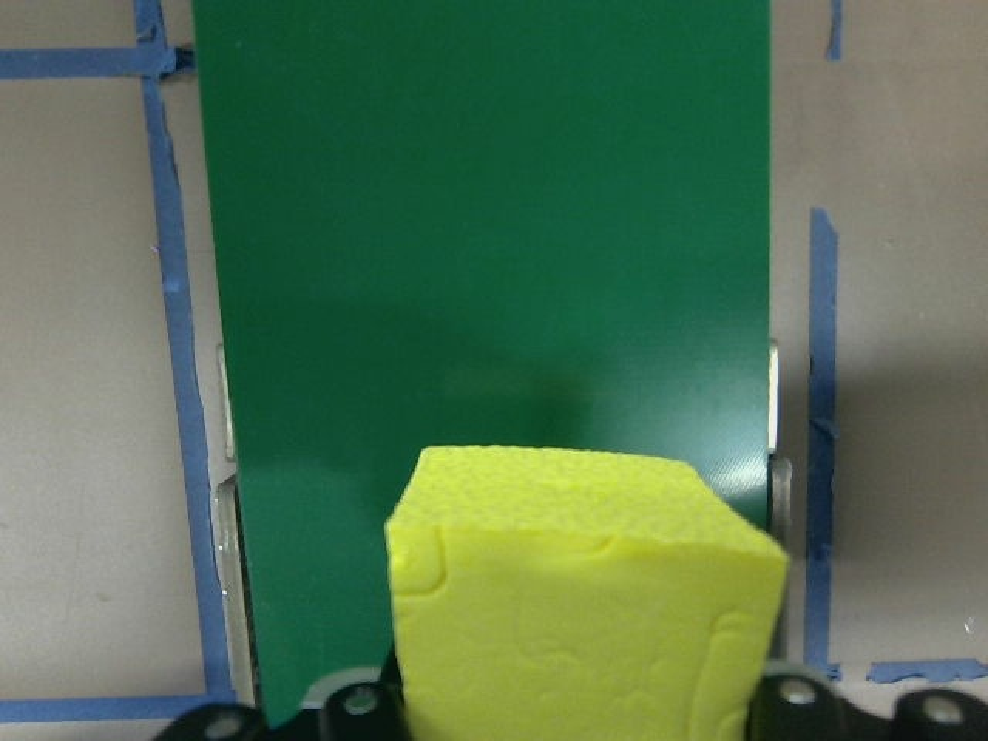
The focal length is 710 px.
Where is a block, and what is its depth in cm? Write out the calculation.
Position in the image: (581, 595)
Opposite edges: (391, 593), (780, 593)
Span in the image = 780 − 391 = 389 px
Actual span ≈ 6.0 cm
Distance = focal length × actual span ÷ span in the image = 710 × 6.0 ÷ 389 = 11.0 cm
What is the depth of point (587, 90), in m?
0.186
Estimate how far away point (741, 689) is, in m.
0.113
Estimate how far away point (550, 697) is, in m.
0.114
